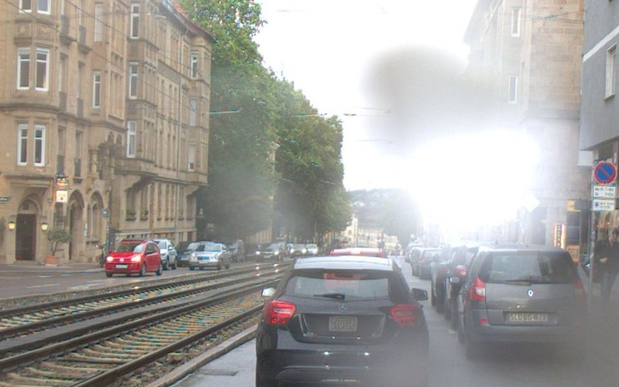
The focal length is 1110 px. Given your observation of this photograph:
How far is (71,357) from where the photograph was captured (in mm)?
15909

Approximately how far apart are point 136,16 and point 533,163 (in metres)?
29.7

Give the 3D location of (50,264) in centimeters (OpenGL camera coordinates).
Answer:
(-1263, -333, -5420)

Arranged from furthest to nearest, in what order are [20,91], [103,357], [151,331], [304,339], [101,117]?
[101,117], [20,91], [151,331], [103,357], [304,339]

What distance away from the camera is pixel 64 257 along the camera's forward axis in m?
57.3

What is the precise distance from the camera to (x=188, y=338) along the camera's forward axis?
65.0ft

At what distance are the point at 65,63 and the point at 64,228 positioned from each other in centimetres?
831

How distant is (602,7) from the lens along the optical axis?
111 feet

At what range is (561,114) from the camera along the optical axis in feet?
168

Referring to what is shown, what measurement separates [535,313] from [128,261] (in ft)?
110

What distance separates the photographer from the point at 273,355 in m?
10.5

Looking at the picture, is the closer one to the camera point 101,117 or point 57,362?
point 57,362

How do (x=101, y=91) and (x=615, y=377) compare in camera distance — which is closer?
(x=615, y=377)

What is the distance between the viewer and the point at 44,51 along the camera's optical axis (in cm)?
5337

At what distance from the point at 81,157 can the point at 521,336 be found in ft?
156

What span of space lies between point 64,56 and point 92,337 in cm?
4102

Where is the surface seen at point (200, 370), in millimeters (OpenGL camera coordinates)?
(-1347, -2080, -13586)

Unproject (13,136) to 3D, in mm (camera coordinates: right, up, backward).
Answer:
(-14105, 2554, -53273)

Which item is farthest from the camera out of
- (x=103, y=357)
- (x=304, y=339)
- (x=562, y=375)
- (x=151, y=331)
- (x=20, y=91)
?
(x=20, y=91)

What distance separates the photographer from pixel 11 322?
21.7 metres

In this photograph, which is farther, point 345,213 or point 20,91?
point 20,91

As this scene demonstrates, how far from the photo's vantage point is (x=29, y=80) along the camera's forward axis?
2088 inches

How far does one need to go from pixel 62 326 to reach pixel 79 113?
39886mm
